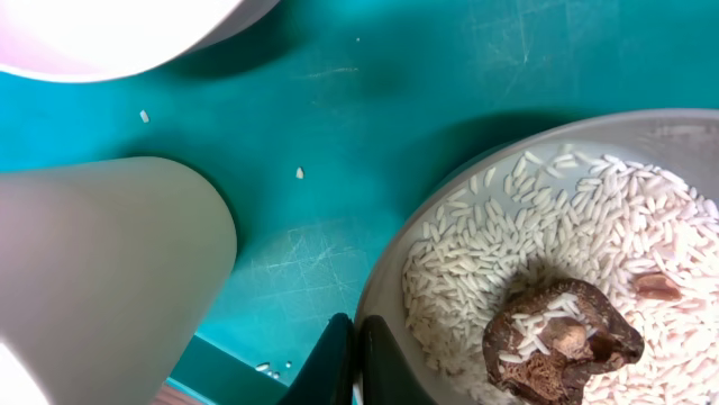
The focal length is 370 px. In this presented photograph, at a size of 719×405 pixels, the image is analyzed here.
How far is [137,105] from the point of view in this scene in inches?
5.00

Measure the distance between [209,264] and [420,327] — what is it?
0.070 metres

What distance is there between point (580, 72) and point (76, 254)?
13.5 centimetres

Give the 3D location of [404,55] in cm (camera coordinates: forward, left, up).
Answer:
(11.1, -1.5, 4.4)

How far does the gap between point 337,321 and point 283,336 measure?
0.243 ft

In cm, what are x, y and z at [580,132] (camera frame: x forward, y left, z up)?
(9.9, -6.1, 1.9)

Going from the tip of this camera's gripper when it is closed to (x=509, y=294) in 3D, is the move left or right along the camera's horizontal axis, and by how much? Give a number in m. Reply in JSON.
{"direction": "right", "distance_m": 0.047}

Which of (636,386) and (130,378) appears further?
(636,386)

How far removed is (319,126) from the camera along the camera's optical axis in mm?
121

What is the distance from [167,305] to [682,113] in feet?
0.468

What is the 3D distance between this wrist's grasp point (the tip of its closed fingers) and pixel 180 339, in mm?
48

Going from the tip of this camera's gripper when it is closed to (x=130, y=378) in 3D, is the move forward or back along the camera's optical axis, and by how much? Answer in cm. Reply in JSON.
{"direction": "back", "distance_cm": 1.9}

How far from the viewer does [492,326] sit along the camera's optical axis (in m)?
0.108

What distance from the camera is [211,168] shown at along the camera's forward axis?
131 millimetres

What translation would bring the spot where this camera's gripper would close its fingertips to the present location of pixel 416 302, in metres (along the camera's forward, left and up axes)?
(0.020, -0.019, 0.003)

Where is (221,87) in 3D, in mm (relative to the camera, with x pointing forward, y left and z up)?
(121, 45, 38)

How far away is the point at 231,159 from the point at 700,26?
145 millimetres

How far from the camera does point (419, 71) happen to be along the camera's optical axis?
112mm

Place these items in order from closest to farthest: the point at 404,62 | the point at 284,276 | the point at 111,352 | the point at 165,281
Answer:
the point at 111,352 → the point at 165,281 → the point at 404,62 → the point at 284,276

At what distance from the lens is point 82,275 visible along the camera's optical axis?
0.229 feet

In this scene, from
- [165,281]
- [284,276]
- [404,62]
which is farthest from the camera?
[284,276]

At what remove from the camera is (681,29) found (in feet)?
0.326

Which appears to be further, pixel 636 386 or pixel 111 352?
pixel 636 386

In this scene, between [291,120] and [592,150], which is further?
[291,120]

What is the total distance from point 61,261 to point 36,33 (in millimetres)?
61

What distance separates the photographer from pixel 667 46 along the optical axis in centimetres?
10.1

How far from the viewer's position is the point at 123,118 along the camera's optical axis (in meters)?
0.129
